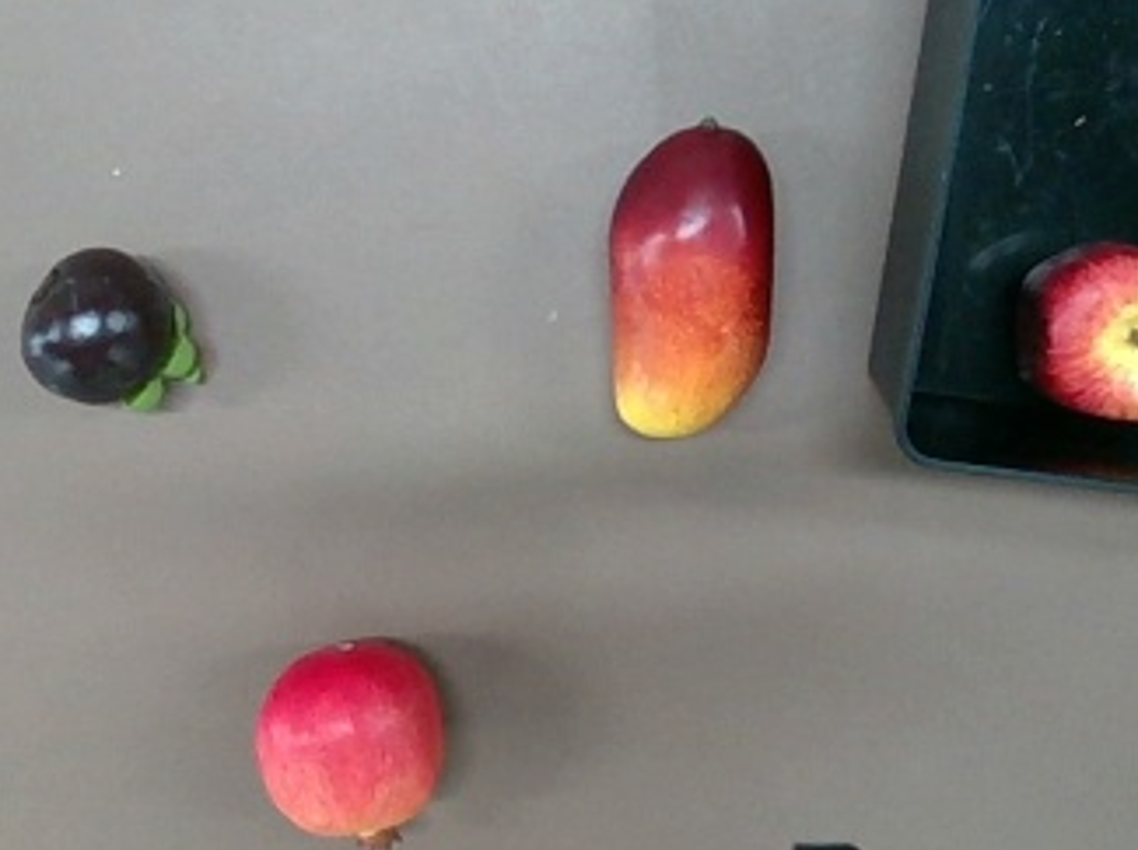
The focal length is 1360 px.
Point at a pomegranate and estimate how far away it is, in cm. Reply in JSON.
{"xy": [351, 711], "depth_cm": 53.7}
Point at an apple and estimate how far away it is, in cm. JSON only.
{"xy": [1115, 316], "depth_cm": 48.9}
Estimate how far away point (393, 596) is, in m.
0.591
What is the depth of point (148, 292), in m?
0.539
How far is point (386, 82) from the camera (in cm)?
55.5
